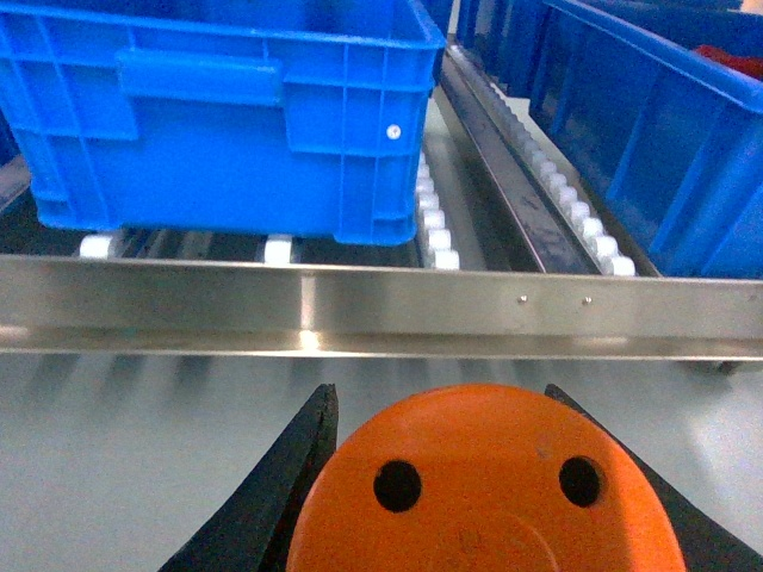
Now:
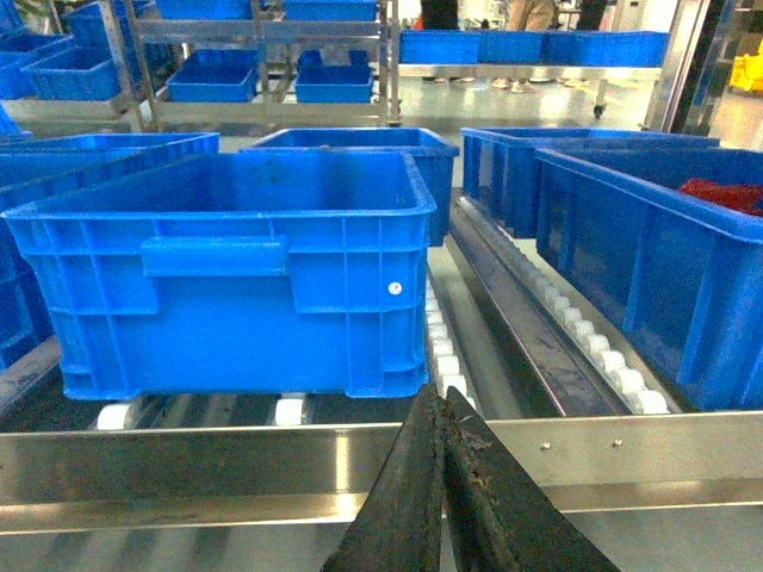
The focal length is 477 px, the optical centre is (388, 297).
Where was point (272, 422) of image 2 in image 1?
[262, 261]
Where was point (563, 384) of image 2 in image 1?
[545, 243]
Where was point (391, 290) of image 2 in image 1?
[390, 133]
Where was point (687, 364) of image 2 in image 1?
[662, 234]
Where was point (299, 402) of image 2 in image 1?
[287, 244]
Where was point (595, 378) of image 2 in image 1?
[572, 242]
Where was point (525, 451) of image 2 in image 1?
[503, 302]
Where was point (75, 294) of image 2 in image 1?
[40, 110]
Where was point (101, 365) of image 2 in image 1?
[77, 192]
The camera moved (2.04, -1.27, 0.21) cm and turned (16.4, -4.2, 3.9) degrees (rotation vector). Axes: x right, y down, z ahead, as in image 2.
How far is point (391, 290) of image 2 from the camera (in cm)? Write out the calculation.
Same point in image 1: (390, 133)
Lens distortion: small
Corrected for the turn = (390, 133) rotated by (-16.4, 4.2, -3.9) degrees = (418, 274)
Parallax in x = 418 - 391 = 27 px
Pixels from centre = 418 - 388 = 30 px
Depth = (focal length * move right - pixels from centre * move ahead) / parallax = (477 * 2.04 - 30 * 0.21) / 27 = (973.08 - 6.3) / 27 = 966.78 / 27 = 35.8 cm
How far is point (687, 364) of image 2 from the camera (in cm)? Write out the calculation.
Same point in image 1: (662, 234)
Lens distortion: small
Corrected for the turn = (662, 234) rotated by (-16.4, 4.2, -3.9) degrees = (710, 351)
Parallax in x = 710 - 687 = 23 px
Pixels from centre = 710 - 388 = 322 px
Depth = (focal length * move right - pixels from centre * move ahead) / parallax = (477 * 2.04 - 322 * 0.21) / 23 = (973.08 - 67.62) / 23 = 905.46 / 23 = 39.4 cm
